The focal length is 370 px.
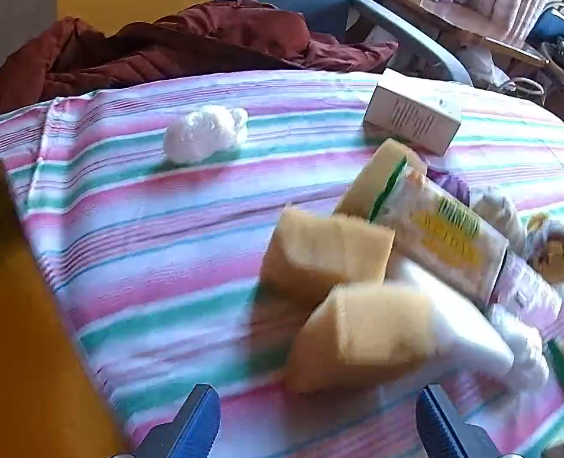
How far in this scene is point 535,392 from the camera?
0.654ft

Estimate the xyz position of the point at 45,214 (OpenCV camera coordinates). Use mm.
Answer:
(-190, -20, 250)

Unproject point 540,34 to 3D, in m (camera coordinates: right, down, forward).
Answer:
(1.240, -1.073, 1.309)

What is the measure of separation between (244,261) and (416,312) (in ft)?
0.400

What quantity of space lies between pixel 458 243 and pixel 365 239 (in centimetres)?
7.4

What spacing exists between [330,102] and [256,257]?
0.782 ft

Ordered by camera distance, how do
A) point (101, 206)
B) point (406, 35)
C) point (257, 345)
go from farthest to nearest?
1. point (406, 35)
2. point (101, 206)
3. point (257, 345)

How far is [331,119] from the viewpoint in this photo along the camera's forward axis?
376mm

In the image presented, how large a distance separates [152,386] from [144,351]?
2.2 cm

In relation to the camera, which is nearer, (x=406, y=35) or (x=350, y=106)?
(x=350, y=106)

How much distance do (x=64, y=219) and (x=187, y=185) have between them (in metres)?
0.103

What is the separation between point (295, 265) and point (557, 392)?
9.00 inches

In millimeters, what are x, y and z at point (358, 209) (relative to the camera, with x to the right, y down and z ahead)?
(50, -13, 237)

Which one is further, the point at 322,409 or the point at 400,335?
the point at 322,409

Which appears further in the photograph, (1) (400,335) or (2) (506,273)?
(2) (506,273)

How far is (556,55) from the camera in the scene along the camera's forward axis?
1234 millimetres

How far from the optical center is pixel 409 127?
0.367 m

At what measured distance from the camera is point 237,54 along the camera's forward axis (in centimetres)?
46.0

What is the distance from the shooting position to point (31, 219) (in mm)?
241

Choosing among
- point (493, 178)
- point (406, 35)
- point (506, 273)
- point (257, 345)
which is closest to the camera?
point (257, 345)

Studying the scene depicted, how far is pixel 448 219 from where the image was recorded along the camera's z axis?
0.714ft

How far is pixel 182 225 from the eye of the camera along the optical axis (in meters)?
0.253

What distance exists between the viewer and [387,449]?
0.168m
